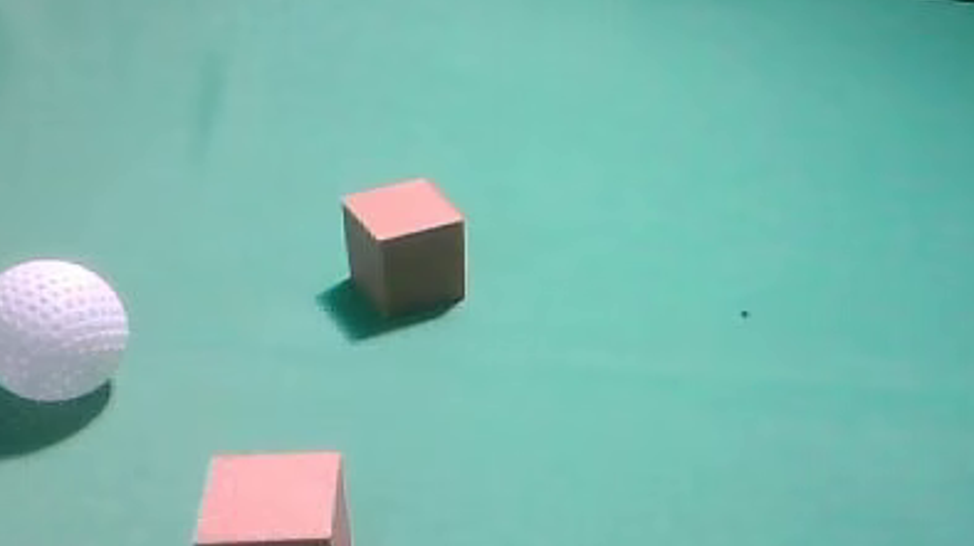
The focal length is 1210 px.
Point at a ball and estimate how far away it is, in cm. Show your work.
Location: (50, 329)
Edges: (51, 260), (51, 403)
Size in the image = 403 - 260 = 143 px
Real size ~ 3.9 cm
Depth = focal length * real size / size in the image = 1210 * 3.9 / 143 = 33.0 cm
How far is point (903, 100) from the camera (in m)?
0.512
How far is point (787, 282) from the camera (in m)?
0.399
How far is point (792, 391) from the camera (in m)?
0.353
